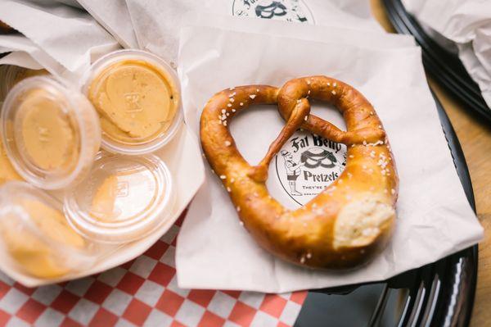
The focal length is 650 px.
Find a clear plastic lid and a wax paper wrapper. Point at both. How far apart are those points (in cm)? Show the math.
Clear plastic lid: at (121, 198), depth ~ 40.8 cm
Wax paper wrapper: at (257, 129), depth ~ 44.4 cm
Difference in the image plane ~ 9.7 cm
Depth difference = 44.4 - 40.8 = 3.6 cm
Total distance = sqrt(difference in the image plane**2 + depth difference**2) = sqrt(9.7**2 + 3.6**2) = 10.3 cm
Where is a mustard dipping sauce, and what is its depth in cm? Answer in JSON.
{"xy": [133, 101], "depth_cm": 42.7}
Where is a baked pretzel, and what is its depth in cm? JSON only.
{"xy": [332, 209], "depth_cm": 38.6}
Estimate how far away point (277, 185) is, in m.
0.421
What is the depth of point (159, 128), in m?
0.429
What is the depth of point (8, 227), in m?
0.352
